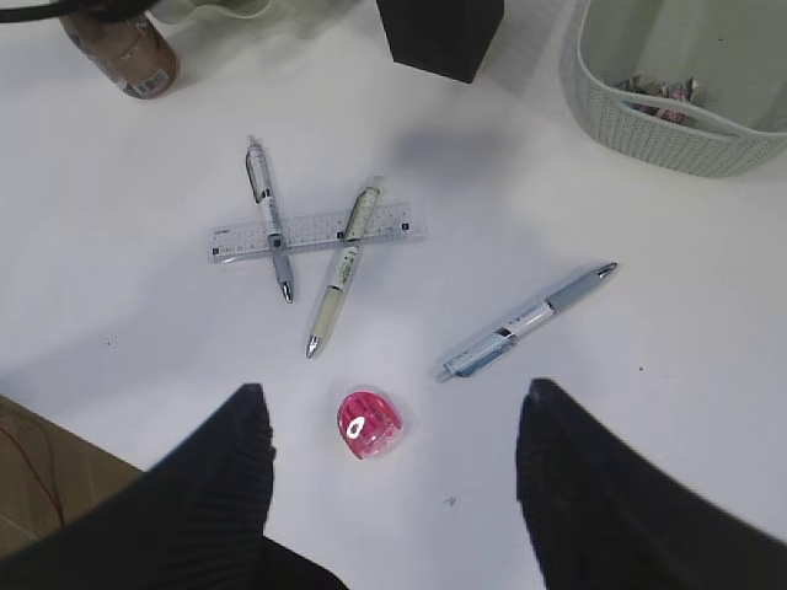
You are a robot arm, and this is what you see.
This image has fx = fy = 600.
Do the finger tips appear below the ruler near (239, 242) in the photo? Yep.
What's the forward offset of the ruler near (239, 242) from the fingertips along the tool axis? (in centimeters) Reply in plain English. The along-axis distance from the fingertips to the ruler near (239, 242) works out to 34.3 cm.
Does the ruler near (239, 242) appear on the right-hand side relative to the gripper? nope
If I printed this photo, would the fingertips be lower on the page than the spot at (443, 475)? Nope.
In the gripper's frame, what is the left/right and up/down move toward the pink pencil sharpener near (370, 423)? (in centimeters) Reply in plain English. Aligning the claw with the pink pencil sharpener near (370, 423) in the end effector's frame takes 0.9 cm left and 18.8 cm down.
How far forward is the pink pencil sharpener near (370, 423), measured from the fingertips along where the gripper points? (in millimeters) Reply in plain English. The approach depth from the fingertips to the pink pencil sharpener near (370, 423) is about 228 mm.
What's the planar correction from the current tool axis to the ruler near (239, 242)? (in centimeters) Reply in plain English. Aligning the claw with the ruler near (239, 242) in the tool frame takes 11.2 cm left and 10.2 cm down.
